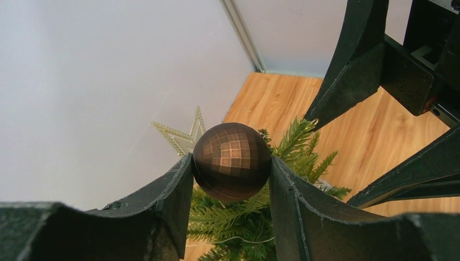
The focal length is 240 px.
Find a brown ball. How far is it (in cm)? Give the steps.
Position in the image: (232, 156)
Edges: (231, 123), (231, 202)
Span in the image = 202 - 123 = 79 px
True span: about 4.5 cm
Distance = focal length * true span / span in the image = 240 * 4.5 / 79 = 13.7 cm
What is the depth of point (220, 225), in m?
0.219
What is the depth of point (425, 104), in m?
0.156
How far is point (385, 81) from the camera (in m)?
0.182
